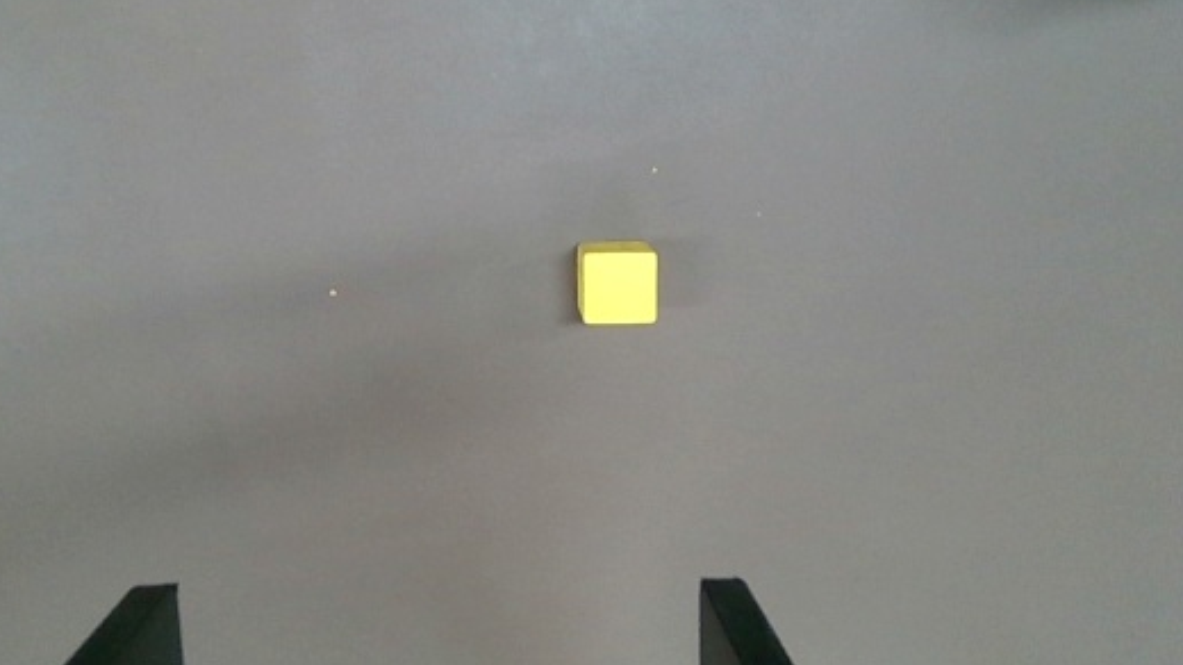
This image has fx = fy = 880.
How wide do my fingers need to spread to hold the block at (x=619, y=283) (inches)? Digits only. 2
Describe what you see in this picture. A small yellow cube sits on a plain grey surface with a few tiny pale specks around it, and two dark gripper fingers show at the bottom edge.
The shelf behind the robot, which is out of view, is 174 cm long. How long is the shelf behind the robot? 174 cm
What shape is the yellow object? It is a cube with slightly rounded edges.
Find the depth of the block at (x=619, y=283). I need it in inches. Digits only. 23
